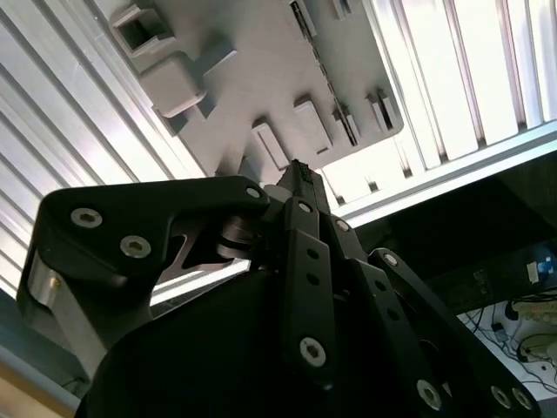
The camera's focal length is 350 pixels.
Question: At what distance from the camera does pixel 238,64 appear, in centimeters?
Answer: 31.9 cm

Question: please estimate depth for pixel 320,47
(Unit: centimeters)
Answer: 30.8 cm

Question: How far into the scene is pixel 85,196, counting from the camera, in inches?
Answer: 3.3 in

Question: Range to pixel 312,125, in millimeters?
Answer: 337 mm

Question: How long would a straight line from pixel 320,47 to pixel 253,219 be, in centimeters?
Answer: 24.8 cm

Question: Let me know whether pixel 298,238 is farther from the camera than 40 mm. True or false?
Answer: True

